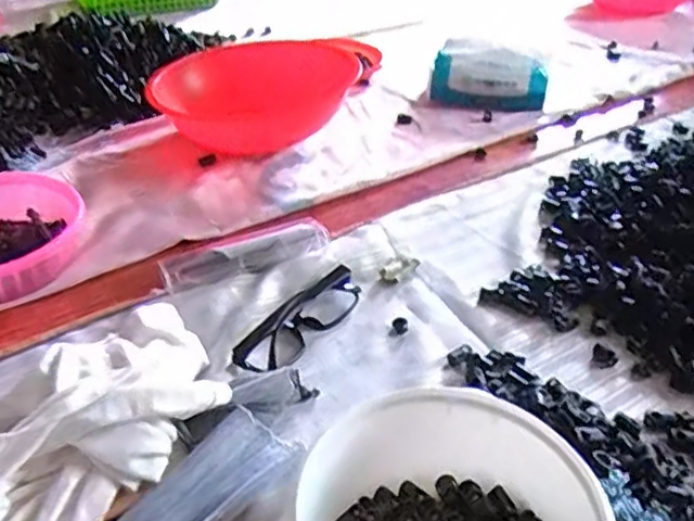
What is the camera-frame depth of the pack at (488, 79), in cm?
91.6
